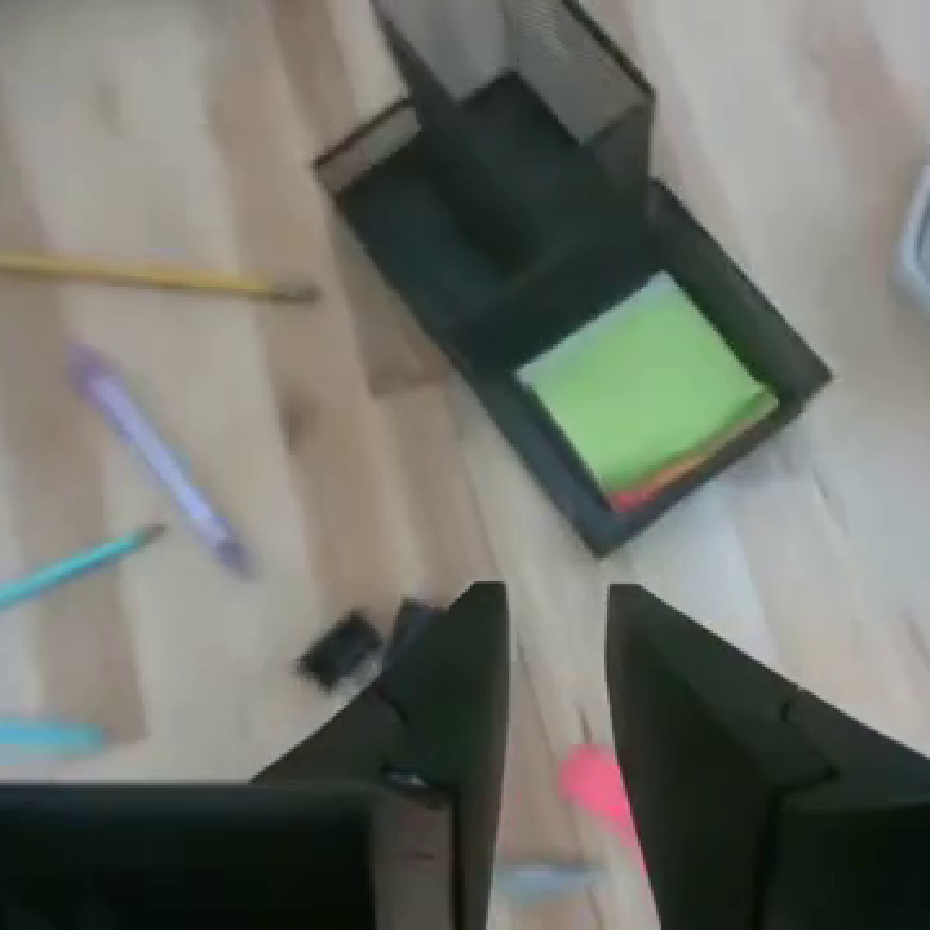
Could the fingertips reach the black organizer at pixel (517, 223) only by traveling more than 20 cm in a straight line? yes
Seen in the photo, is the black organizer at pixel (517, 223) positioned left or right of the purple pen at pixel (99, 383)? right
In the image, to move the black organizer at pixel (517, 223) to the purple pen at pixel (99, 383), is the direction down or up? down
